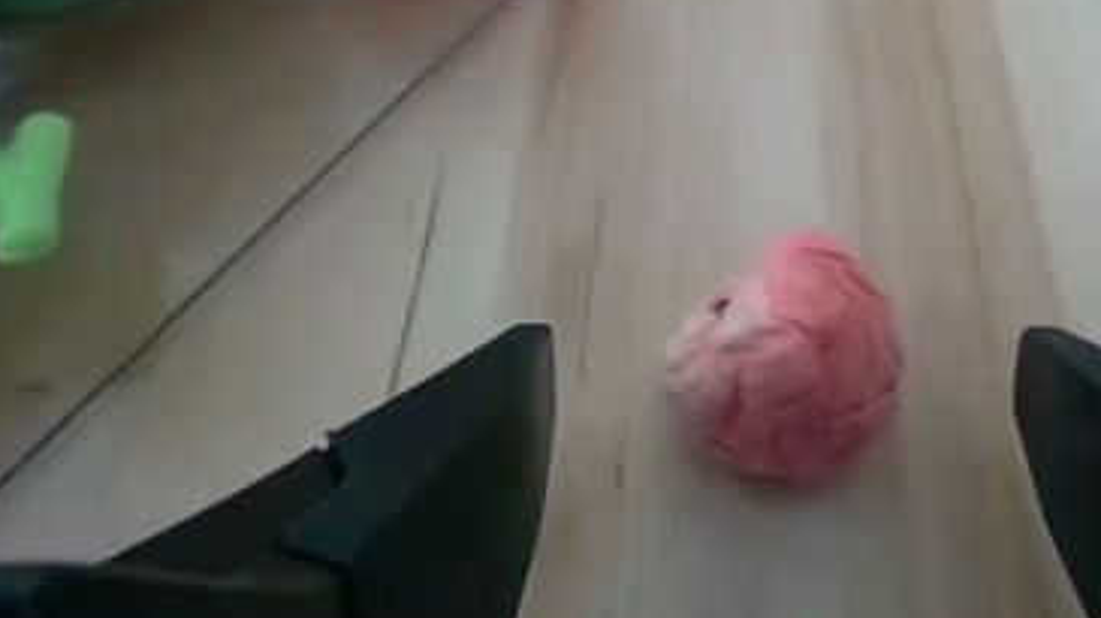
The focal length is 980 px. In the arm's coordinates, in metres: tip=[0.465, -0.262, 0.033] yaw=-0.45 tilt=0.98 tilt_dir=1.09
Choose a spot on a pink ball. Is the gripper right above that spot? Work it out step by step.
Pink ball: at (782, 357)
Where the gripper would land: (788, 367)
Error right in the image ≈ -0.001 m
Error up in the image ≈ 0.002 m
Image right, in the arm's axes = (cos(yaw), sin(yaw)) = (cos(-0.45), sin(-0.45)) = (0.900, -0.435)
Image up, in the arm's axes = (-sin(yaw), cos(yaw)) = (0.435, 0.900)
Move = error right * image right + error up * image up = -0.001 * (0.900, -0.435) + 0.002 * (0.435, 0.900) = (0.000, 0.002) m
Target = tip + move = (0.465, -0.262) + (0.000, 0.002) = (0.465, -0.260) m
Distance to move = sqrt(0.000^2 + 0.002^2) = 0.002 m
Lined up (within 0.02 m)? 0.002 < 0.02, so yes
